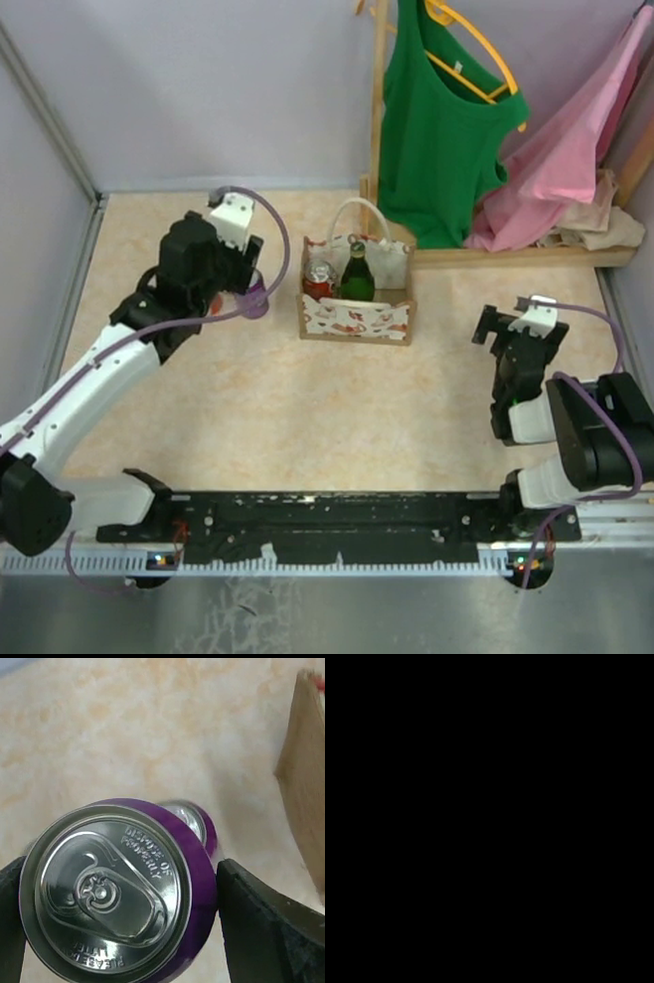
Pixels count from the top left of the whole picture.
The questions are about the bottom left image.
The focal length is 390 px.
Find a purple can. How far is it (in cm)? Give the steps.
Position in the image: (117, 912)
Edge pixels: (19, 897), (217, 897)
Apparent span = 217 − 19 = 198 px
True span ≈ 6.0 cm
Depth = focal length × true span / apparent span = 390 × 6.0 / 198 = 11.8 cm
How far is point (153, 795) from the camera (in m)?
0.417
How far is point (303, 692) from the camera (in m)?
0.242
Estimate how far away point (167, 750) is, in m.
0.427
